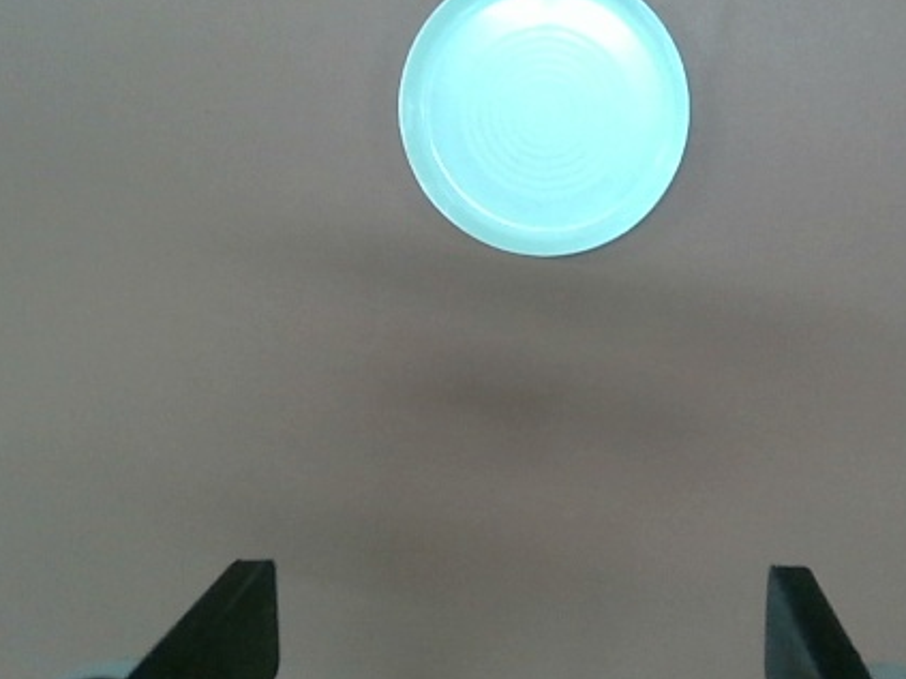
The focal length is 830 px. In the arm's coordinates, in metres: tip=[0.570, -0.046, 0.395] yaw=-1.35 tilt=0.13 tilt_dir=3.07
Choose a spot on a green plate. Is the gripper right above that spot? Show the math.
Green plate: at (545, 108)
Going straight down, the gripper lands at: (583, 234)
Error right in the picture ~ -0.024 m
Error up in the picture ~ 0.083 m
Picture right, in the arm's axes = (cos(yaw), sin(yaw)) = (cos(-1.35), sin(-1.35)) = (0.219, -0.976)
Picture up, in the arm's axes = (-sin(yaw), cos(yaw)) = (0.976, 0.219)
Move = error right * picture right + error up * picture up = -0.024 * (0.219, -0.976) + 0.083 * (0.976, 0.219) = (0.076, 0.042) m
Goal = tip + move = (0.570, -0.046) + (0.076, 0.042) = (0.646, -0.004) m
Distance to move = sqrt(0.076**2 + 0.042**2) = 0.087 m
Lined up (within 0.02 m)? 0.087 >= 0.02, so no
